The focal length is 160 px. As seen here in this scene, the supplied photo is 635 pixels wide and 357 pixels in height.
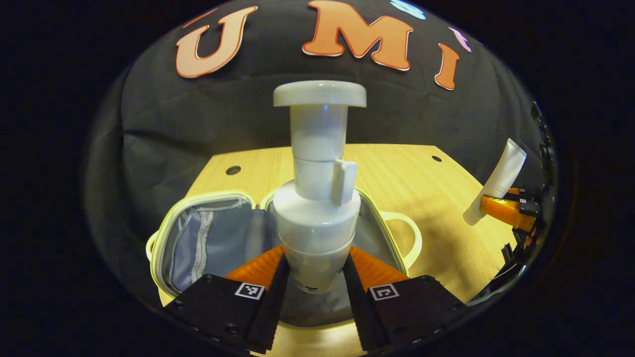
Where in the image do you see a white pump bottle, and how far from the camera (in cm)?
(317, 198), 8.2 cm

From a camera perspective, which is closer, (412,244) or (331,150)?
(331,150)

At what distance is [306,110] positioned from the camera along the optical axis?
62 millimetres

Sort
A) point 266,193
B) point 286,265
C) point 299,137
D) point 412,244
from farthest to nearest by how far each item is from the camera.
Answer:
1. point 266,193
2. point 412,244
3. point 286,265
4. point 299,137

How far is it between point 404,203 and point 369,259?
352 millimetres

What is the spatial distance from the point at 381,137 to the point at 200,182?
77.5 cm

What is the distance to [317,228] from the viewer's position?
0.241 ft

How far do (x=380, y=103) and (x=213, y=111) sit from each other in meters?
0.625

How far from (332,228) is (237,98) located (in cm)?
55.9

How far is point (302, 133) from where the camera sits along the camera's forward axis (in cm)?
6.8

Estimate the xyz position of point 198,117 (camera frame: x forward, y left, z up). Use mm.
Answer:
(429, 448, 272)

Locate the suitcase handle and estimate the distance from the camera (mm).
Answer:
[409,233], 311 mm

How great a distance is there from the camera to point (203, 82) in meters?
0.330

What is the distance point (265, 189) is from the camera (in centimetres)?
45.5

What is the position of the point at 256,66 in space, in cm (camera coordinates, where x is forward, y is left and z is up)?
(34.3, 18.9, 40.5)

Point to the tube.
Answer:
(496,180)

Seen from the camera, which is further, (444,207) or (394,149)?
(394,149)

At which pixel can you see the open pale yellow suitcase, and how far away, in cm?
(208, 238), 25.0 cm

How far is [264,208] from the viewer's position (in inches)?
11.78

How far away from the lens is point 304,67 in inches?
14.72

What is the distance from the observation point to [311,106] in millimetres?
60
